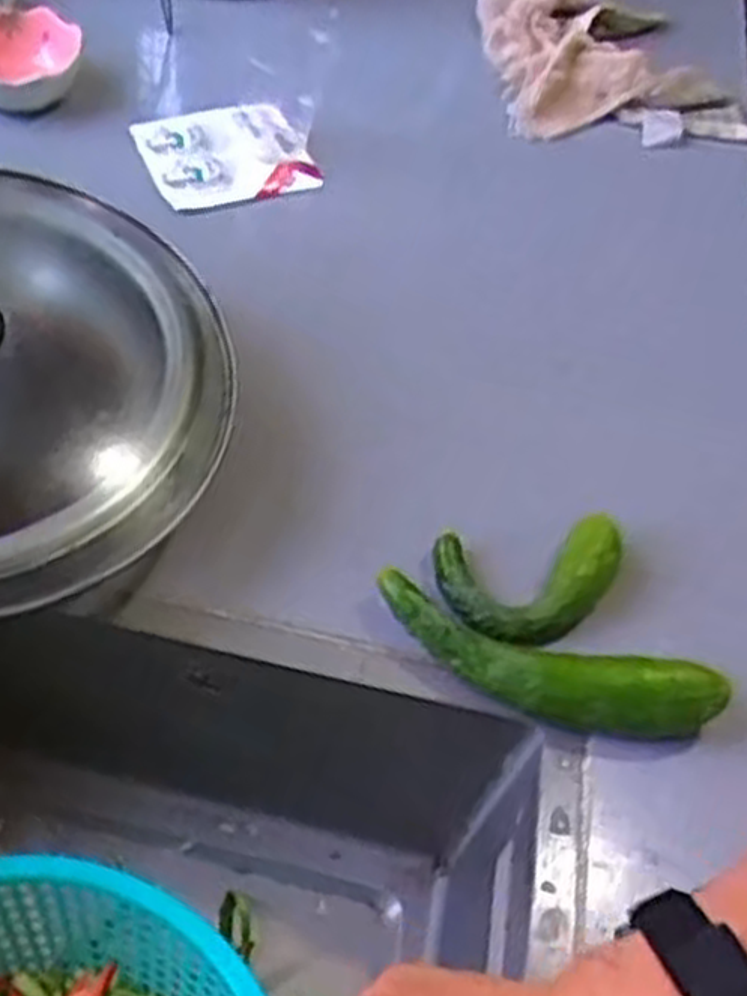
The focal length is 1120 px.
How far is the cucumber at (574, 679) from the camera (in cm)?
55.7
